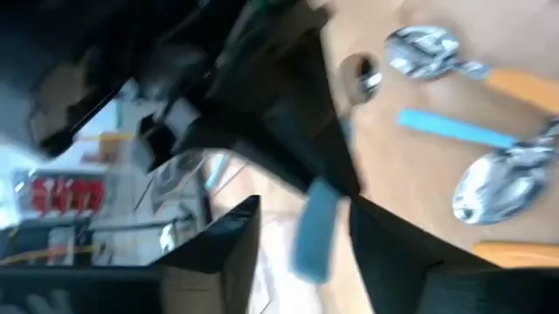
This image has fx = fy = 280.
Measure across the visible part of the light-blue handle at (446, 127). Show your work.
True size ≈ 9.1 cm
Edges: (399, 115), (513, 144)
Apparent size = sqrt((513 - 399)^2 + (144 - 115)^2) = 118 px
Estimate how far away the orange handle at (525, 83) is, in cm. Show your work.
True size ≈ 1.7 cm
Edges: (521, 98), (529, 74)
Apparent size = sqrt((529 - 521)^2 + (98 - 74)^2) = 25 px
Depth = focal length * true size / apparent size = 280 * 1.7 / 25 = 19.0 cm
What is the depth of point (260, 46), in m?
0.095
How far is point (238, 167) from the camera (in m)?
0.501
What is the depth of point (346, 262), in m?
0.299
